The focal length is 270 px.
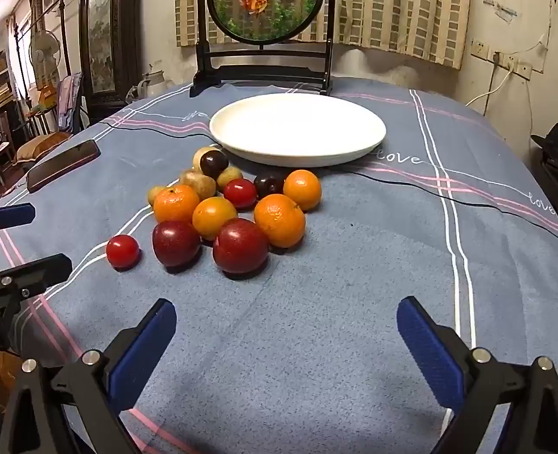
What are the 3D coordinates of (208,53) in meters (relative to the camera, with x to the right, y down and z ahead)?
(-0.193, -0.466, 0.591)

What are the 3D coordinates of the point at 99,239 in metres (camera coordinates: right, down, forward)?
(-0.180, 0.013, 0.222)

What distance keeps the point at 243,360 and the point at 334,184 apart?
204mm

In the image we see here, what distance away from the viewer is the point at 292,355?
15.1 cm

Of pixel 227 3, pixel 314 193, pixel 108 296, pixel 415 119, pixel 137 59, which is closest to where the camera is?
pixel 108 296

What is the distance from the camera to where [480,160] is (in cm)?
32.8

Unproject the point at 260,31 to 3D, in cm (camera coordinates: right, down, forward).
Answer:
(-5.0, -48.0, 52.5)

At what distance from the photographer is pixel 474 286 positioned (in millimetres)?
175

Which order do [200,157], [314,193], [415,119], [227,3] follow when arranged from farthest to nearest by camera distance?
[227,3]
[415,119]
[200,157]
[314,193]

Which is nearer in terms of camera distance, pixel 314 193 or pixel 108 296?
pixel 108 296

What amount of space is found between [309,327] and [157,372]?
105mm

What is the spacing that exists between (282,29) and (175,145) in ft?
1.33

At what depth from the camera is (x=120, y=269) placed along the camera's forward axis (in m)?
0.20

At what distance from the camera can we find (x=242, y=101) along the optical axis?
0.42 meters

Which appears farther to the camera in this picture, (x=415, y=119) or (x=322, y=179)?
(x=415, y=119)

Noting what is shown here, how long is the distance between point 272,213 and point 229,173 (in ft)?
0.32

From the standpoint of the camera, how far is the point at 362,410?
0.12m

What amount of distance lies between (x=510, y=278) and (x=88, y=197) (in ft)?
1.61

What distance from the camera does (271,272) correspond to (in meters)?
0.20

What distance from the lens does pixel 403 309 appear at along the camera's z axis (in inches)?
3.91

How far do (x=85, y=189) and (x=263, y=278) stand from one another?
29.8cm

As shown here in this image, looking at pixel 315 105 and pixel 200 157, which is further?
pixel 315 105

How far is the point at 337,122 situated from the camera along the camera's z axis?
0.41 meters
